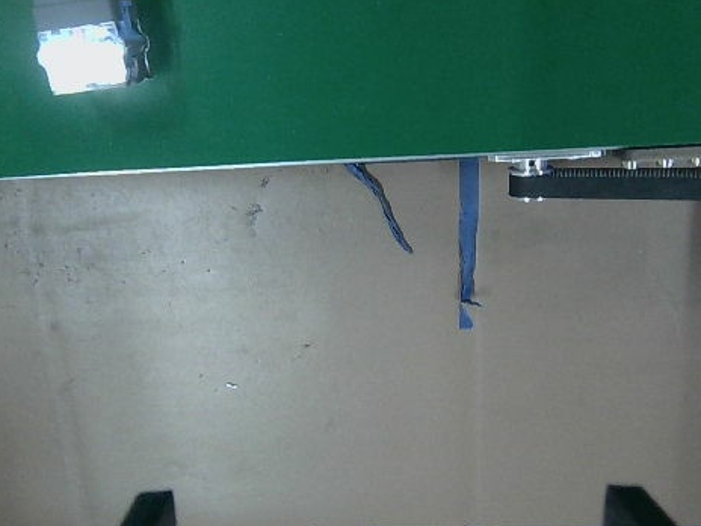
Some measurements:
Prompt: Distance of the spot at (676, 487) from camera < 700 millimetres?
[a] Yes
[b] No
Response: [a] Yes

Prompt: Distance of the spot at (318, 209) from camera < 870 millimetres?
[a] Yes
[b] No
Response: [a] Yes

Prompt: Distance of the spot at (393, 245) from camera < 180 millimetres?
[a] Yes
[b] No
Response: [b] No

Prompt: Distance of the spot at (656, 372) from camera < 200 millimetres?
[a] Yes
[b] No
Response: [b] No

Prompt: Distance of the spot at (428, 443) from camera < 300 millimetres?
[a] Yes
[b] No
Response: [b] No

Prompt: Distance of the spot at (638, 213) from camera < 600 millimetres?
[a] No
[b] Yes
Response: [b] Yes

